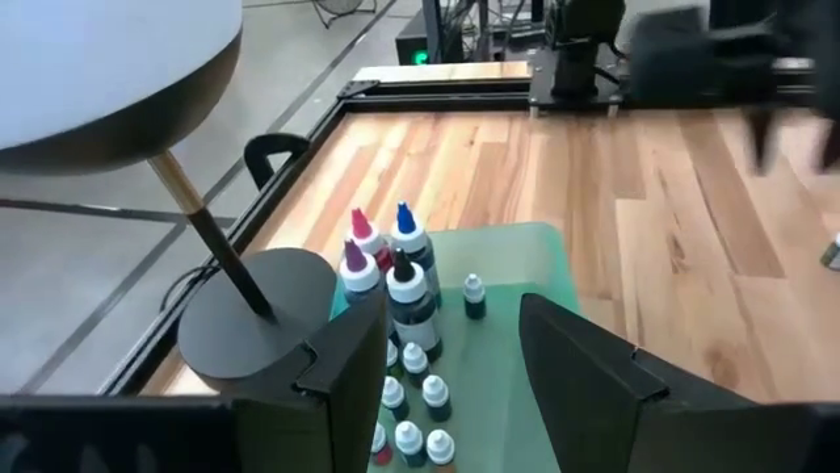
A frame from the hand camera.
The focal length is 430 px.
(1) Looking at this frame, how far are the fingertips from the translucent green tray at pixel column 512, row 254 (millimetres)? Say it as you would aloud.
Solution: Two hundred eighty-four millimetres
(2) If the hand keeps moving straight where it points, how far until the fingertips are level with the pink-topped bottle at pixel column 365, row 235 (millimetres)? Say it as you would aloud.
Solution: Two hundred nineteen millimetres
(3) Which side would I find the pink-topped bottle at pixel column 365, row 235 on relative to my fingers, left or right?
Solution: Left
